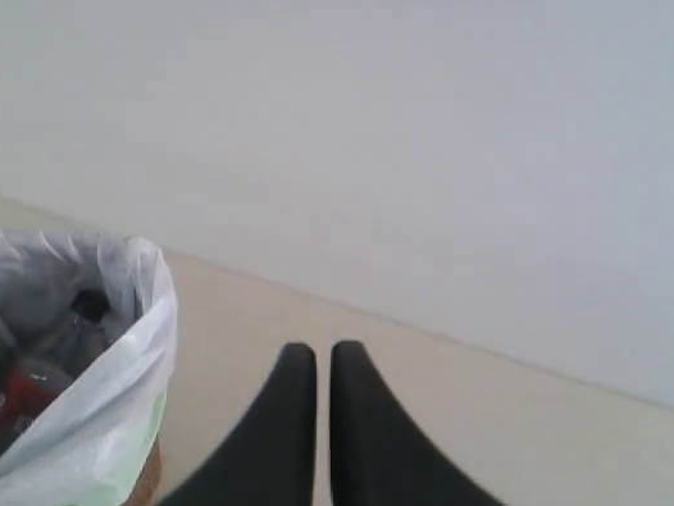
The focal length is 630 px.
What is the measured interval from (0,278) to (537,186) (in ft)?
1.670

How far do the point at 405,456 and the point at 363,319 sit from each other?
2.529ft

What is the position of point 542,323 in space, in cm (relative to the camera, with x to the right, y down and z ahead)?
(23.5, 8.0, 73.4)

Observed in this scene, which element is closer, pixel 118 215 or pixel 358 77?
pixel 358 77

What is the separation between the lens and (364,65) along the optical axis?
1.982ft

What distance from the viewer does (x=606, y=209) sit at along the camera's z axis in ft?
2.022

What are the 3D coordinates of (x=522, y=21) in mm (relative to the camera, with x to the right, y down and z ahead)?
(155, -195, 526)

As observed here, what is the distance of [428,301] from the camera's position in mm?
777

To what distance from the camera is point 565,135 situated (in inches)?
22.88

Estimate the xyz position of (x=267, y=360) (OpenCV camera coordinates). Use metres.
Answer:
(-0.086, 0.133, 0.789)

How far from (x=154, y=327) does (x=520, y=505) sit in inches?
16.56

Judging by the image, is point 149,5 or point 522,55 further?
point 149,5

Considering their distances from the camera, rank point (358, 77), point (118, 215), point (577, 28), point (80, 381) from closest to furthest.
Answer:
point (80, 381) < point (577, 28) < point (358, 77) < point (118, 215)

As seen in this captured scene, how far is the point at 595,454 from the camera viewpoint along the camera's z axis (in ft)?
2.312

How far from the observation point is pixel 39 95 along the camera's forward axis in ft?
2.586

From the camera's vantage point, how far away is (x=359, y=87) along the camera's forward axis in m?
0.622

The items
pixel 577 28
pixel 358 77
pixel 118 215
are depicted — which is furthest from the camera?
pixel 118 215

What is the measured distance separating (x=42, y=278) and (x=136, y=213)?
0.305 meters

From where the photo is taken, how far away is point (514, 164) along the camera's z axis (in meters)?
0.619

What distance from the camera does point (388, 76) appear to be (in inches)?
23.72

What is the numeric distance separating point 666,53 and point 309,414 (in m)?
0.524

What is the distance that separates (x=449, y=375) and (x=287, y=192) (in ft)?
0.973

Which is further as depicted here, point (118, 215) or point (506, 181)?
point (118, 215)
